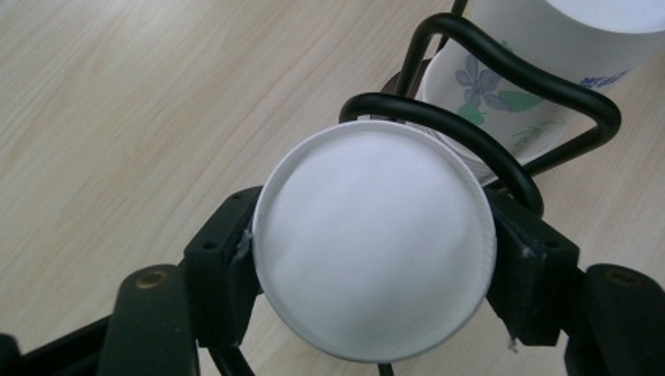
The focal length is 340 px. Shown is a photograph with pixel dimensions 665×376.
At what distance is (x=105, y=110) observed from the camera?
0.242m

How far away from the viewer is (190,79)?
24.5cm

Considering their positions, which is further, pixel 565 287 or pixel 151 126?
pixel 151 126

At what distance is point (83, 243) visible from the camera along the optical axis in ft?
0.722

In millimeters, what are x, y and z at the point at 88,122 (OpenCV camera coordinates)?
(-174, -46, 240)

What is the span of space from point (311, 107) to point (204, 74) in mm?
83

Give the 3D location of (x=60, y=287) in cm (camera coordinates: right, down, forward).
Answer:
(-17.3, 6.3, 21.4)

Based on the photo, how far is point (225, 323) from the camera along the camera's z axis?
68 mm

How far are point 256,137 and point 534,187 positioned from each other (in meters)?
0.186

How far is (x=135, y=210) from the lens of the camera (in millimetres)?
224

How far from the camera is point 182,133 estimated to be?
23.5 centimetres

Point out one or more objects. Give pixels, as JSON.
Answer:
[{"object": "top cup", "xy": [375, 249]}]

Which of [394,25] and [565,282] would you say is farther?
[394,25]

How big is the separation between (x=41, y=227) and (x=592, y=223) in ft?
1.172

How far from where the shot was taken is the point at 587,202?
0.216 m

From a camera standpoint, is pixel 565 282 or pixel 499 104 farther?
pixel 499 104

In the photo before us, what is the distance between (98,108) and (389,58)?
21.2 centimetres

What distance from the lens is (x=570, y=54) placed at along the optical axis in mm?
96
